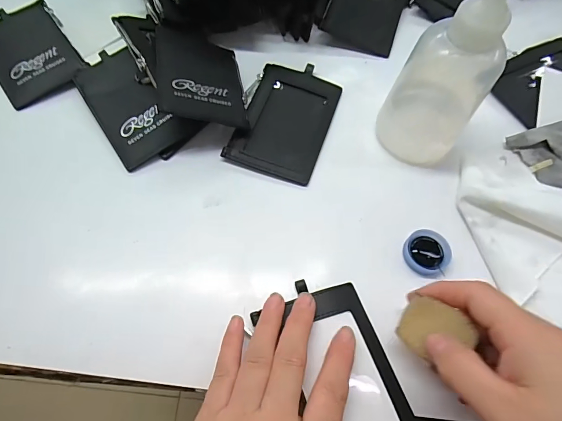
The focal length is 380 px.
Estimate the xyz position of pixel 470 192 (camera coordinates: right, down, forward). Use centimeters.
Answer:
(14.2, -1.3, 29.1)

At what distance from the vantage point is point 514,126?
335mm

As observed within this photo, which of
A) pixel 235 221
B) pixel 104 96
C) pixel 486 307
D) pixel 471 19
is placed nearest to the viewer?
pixel 486 307

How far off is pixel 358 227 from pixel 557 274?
142mm

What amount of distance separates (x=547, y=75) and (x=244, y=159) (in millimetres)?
289

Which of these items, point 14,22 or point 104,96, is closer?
point 104,96

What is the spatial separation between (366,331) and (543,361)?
98 millimetres

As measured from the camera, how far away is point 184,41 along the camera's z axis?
13.31 inches

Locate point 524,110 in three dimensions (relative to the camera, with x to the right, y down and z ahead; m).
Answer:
(0.213, -0.088, 0.343)

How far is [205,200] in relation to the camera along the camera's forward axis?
0.29 m

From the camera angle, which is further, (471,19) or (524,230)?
(524,230)

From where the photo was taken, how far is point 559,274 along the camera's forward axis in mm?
278

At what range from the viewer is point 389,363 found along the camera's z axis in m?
0.24

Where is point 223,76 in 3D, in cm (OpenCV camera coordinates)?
(-5.0, -11.7, 32.5)

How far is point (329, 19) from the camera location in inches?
14.30

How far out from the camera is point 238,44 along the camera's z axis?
14.44 inches

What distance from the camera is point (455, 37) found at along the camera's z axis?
0.778ft

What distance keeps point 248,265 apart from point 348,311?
7.6cm

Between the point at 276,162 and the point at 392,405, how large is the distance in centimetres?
18.7

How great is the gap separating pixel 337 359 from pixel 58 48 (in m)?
0.35

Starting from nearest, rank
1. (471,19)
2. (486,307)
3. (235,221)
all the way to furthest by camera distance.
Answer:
(486,307), (471,19), (235,221)

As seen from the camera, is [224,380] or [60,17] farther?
[60,17]

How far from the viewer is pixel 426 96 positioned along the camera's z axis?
0.979 ft
